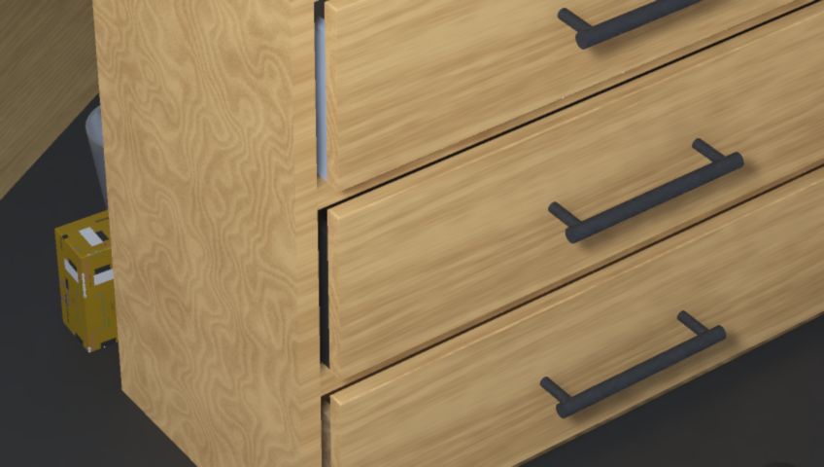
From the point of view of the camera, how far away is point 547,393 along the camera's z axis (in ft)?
5.842

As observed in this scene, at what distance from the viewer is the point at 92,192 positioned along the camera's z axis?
6.803 ft

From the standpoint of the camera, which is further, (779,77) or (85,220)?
(85,220)

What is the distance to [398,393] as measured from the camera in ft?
5.527

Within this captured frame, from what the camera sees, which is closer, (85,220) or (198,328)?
(198,328)

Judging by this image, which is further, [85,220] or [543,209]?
[85,220]

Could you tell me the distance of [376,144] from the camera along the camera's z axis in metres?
1.556

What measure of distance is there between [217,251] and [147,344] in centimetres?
17.1

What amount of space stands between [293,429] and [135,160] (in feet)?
0.680

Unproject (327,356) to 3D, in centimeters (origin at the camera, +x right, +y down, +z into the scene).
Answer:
(-5.2, 7.6, 165.1)

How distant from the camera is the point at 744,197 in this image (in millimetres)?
1826

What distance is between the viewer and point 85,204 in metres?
2.060

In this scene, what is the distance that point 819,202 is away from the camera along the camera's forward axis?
6.110 ft

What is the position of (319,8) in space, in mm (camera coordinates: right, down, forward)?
(-60, -145, 1715)

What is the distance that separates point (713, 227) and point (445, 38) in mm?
337

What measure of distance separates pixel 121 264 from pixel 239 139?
24.8cm

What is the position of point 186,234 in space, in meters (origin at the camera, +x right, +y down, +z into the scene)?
(-0.145, 0.001, 1.699)

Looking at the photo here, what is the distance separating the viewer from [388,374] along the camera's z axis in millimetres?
1679

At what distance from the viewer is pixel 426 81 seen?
155.4 centimetres

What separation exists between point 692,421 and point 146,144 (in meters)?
0.443

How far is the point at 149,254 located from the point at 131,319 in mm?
81
